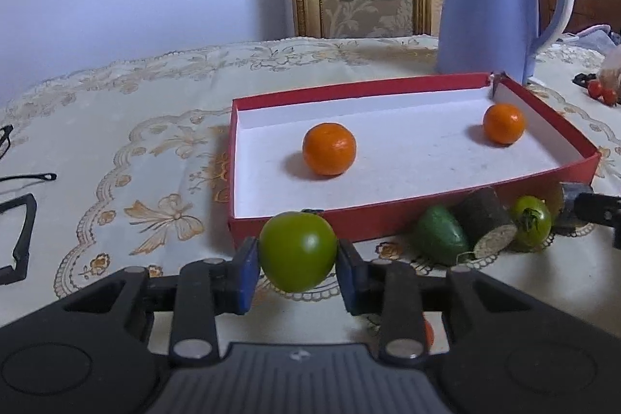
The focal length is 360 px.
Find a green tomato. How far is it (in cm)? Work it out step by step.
Location: (297, 243)
Endpoints: (297, 212), (297, 292)
Span in the image = 292 − 212 = 80 px
Real span ≈ 3.2 cm
Distance = focal length × real span ÷ span in the image = 360 × 3.2 ÷ 80 = 14.4 cm
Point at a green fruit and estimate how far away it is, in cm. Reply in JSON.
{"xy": [440, 239], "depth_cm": 20.1}
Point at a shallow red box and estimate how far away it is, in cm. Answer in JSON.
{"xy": [424, 147], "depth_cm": 32.3}
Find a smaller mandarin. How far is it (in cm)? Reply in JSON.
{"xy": [504, 122], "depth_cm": 30.2}
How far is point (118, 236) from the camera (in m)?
0.247
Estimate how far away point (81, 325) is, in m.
0.060
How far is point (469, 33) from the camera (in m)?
0.420
